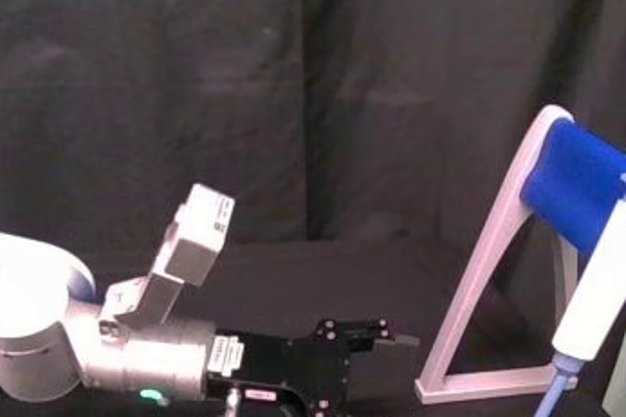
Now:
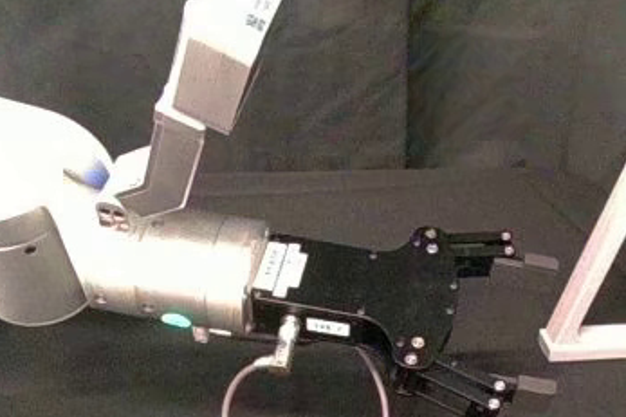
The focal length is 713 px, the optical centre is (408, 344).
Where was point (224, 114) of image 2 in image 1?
[198, 274]
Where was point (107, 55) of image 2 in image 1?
[50, 155]
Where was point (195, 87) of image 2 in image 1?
[181, 262]
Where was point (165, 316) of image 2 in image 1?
[142, 392]
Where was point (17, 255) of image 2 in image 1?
[36, 355]
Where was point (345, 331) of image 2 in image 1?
[272, 397]
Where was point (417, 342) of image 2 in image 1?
[323, 403]
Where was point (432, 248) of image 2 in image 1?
[330, 335]
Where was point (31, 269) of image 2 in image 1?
[44, 364]
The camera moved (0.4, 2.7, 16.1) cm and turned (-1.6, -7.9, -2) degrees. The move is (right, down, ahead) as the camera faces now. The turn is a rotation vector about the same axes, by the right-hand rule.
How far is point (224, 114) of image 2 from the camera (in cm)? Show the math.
In image 1: (198, 274)
Lens distortion: small
With the camera's turn undone = (198, 274) rotated by (1.6, 7.9, 2) degrees = (304, 251)
Parallax in y = 251 - 114 = 137 px
Pixels from centre = 251 - 344 = -93 px
Depth = (focal length * move down - pixels from centre * move ahead) / parallax = (713 * 2.7 - (-93) * 16.1) / 137 = (1925.1 - (-1497.3)) / 137 = 3422.4 / 137 = 25.0 cm
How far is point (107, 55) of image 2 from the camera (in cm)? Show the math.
In image 1: (50, 155)
Lens distortion: small
With the camera's turn undone = (50, 155) rotated by (1.6, 7.9, 2) degrees = (170, 135)
Parallax in y = 135 - 55 = 80 px
Pixels from centre = 135 - 344 = -209 px
Depth = (focal length * move down - pixels from centre * move ahead) / parallax = (713 * 2.7 - (-209) * 16.1) / 80 = (1925.1 - (-3364.9)) / 80 = 5290 / 80 = 66.1 cm
